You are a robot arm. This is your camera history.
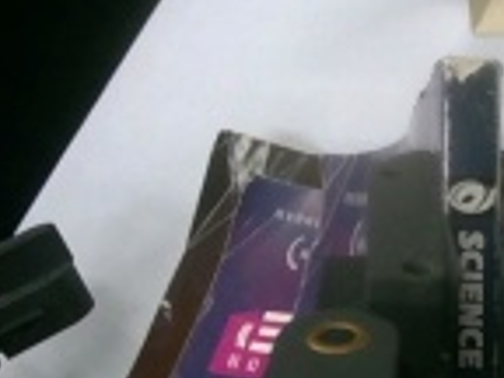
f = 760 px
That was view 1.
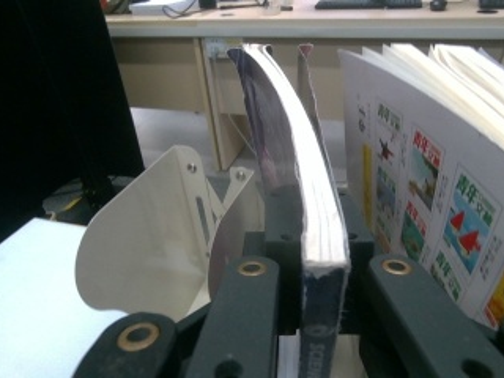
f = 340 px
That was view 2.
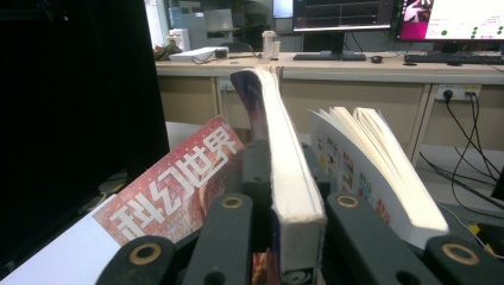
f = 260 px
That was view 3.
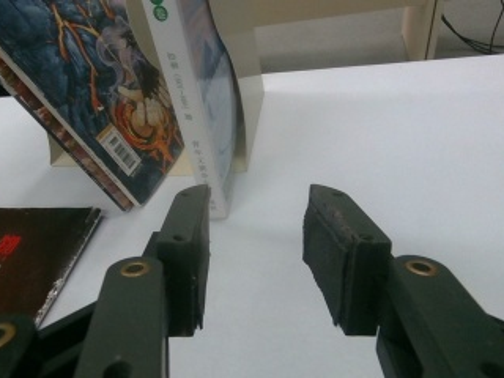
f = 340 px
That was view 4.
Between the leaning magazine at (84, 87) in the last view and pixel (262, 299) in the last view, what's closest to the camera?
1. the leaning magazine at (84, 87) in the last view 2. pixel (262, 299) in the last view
2
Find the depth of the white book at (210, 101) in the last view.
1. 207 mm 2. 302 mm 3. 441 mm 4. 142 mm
1
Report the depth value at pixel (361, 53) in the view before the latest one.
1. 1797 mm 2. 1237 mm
1
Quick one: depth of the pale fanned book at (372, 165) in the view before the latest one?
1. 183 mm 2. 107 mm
1
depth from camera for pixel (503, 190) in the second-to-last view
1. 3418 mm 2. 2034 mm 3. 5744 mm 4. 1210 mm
4
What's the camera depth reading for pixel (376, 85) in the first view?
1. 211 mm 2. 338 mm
2
